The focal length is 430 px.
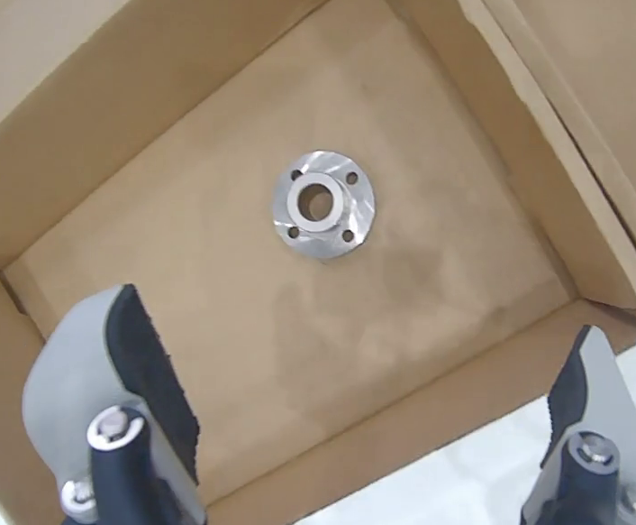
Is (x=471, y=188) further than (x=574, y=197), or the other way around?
(x=471, y=188)

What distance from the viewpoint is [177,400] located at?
0.103m

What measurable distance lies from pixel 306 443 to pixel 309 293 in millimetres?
87

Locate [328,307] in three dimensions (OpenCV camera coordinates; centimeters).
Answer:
(0.6, 2.5, 23.8)

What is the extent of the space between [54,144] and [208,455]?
192 mm

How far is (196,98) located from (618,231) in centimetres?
22.0

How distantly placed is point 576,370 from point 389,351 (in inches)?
5.41

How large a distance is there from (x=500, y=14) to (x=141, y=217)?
213 millimetres

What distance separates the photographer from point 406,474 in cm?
23.0

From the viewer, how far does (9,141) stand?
0.738 ft

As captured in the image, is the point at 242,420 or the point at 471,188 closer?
the point at 471,188

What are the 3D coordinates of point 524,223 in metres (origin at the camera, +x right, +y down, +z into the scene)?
(0.105, -0.020, 0.213)

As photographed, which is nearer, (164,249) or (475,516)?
(475,516)

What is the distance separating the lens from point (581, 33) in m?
0.205

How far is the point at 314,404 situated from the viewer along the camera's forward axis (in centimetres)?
24.0

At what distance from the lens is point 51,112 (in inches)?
8.75

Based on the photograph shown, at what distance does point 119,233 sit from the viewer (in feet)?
0.894

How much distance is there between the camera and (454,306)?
0.222 metres

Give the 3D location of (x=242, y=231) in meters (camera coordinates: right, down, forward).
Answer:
(-0.042, -0.017, 0.251)

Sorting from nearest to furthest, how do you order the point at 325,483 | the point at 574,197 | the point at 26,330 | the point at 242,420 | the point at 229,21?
the point at 574,197, the point at 325,483, the point at 229,21, the point at 242,420, the point at 26,330

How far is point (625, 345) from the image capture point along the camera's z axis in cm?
14.7

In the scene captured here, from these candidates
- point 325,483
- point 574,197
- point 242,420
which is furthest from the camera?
point 242,420

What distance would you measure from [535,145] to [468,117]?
0.203 feet
